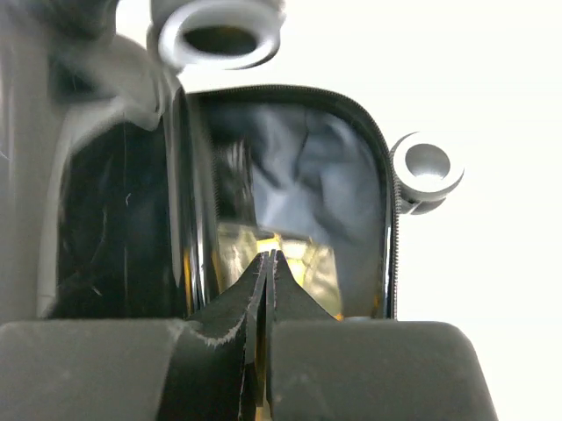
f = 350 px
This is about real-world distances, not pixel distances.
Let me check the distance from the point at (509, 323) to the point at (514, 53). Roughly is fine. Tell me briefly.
Looks like 9in.
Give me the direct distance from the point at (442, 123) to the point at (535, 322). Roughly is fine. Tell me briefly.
Roughly 7in in a straight line.
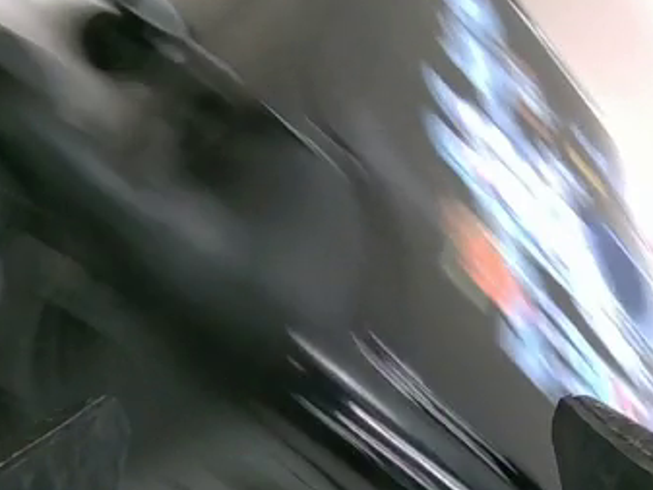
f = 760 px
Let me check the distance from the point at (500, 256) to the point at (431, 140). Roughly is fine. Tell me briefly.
Looks like 2in.
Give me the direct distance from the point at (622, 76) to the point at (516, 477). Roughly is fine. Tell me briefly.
Roughly 21in in a straight line.
